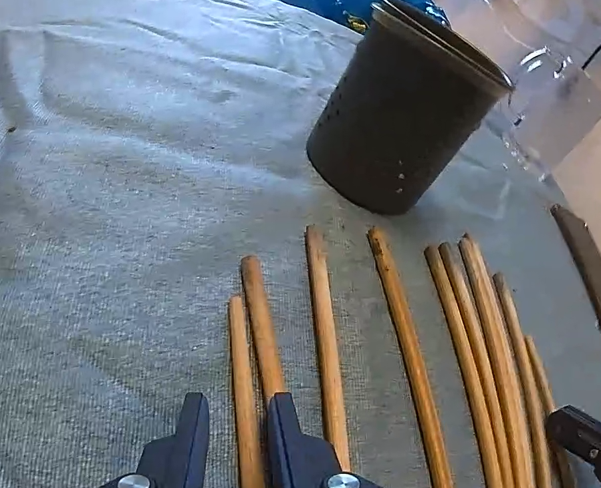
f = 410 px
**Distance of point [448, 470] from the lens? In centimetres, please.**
14.3 cm.

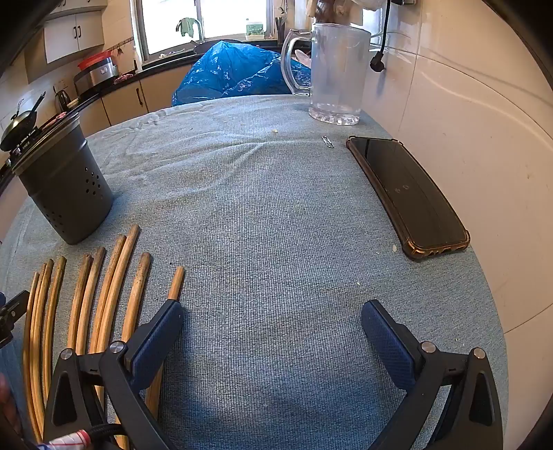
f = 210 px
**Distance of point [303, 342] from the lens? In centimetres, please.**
10.2 cm.

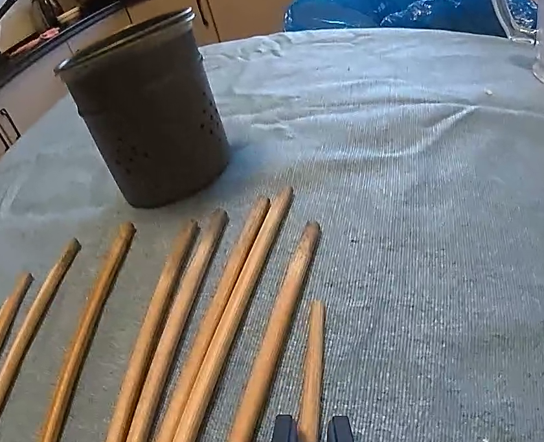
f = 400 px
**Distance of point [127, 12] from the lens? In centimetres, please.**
141.6 cm.

